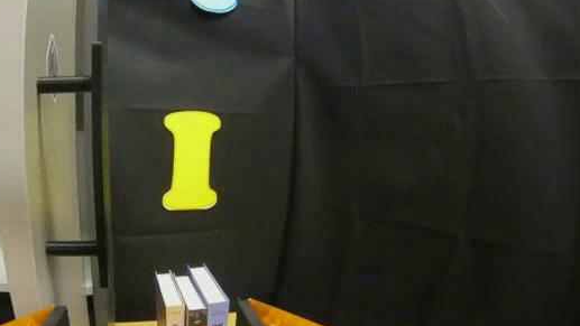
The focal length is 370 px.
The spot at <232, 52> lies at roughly 1.04 meters from the camera.
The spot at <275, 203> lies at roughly 1.18 meters from the camera.
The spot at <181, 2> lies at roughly 0.94 meters from the camera.
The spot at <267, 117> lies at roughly 1.12 meters from the camera.
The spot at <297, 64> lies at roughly 1.16 meters from the camera.
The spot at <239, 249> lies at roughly 1.14 meters from the camera.
